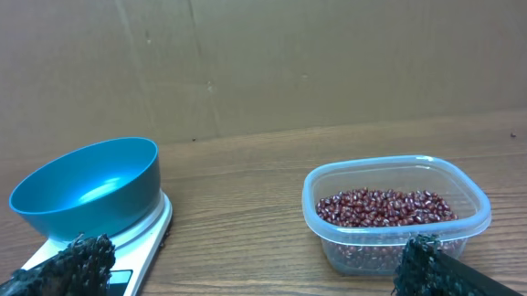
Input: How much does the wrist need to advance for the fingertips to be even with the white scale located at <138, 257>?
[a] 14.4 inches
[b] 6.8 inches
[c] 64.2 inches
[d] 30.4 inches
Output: [b]
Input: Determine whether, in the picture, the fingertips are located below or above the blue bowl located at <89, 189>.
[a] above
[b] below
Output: [b]
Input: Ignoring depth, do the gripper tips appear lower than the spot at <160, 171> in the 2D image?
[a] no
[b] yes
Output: [b]
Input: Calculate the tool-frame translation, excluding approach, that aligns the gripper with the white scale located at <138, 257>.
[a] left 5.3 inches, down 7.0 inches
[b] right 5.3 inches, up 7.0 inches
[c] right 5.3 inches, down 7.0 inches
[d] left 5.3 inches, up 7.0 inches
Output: [a]
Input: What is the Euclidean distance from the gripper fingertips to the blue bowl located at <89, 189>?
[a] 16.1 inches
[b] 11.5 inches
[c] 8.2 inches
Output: [a]
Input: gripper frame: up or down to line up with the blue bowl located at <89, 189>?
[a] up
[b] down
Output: [b]
